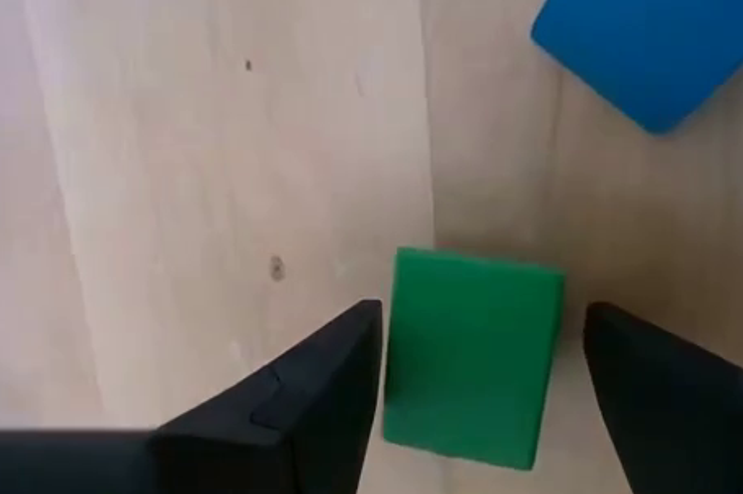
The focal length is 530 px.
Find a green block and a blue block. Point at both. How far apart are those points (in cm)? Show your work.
Green block: pixel (474, 321), depth ≈ 9.1 cm
Blue block: pixel (662, 8), depth ≈ 7.7 cm
Offset across the image ≈ 5.5 cm
Depth offset = 9.1 - 7.7 = 1.4 cm
Straight-line distance = √(offset across the image² + depth offset²) = √(5.5² + 1.4²) = 5.7 cm
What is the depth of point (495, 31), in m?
0.099
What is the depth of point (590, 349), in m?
0.105
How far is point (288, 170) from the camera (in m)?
0.113
